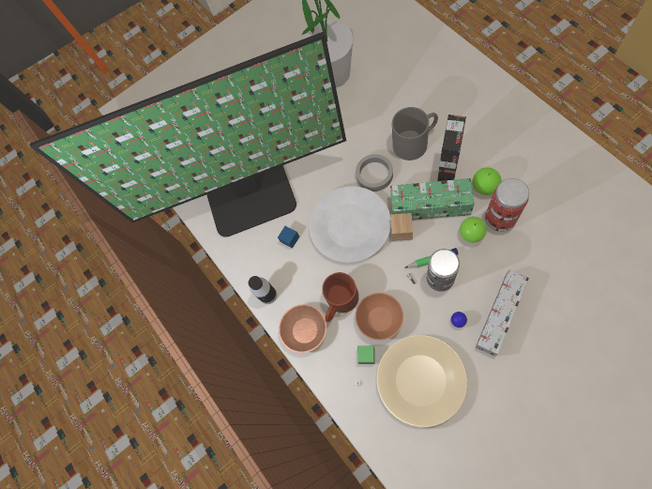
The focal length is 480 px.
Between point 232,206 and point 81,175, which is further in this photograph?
point 232,206

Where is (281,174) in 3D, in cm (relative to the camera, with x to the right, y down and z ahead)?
(-11.8, -18.8, 129.9)

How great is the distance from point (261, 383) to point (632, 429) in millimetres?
1021

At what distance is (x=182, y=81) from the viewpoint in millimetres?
1475

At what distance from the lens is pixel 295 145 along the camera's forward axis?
3.771ft

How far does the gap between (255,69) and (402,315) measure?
60.2 centimetres

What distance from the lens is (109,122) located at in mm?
896

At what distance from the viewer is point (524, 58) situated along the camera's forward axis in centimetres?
236.4

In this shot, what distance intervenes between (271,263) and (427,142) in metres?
0.506

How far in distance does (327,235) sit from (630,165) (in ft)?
5.343

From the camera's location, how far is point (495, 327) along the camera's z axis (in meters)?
1.050

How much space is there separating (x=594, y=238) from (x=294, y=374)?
4.222ft

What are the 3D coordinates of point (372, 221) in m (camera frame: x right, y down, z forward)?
(0.119, -0.057, 1.217)

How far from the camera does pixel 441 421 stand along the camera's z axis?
101.3cm

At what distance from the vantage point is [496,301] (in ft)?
3.507

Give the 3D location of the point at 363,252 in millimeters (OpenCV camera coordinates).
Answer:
(92, 19, 1183)

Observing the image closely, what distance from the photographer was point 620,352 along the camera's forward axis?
1.027m

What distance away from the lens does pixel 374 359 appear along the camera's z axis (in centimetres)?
109.7

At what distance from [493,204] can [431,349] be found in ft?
1.170
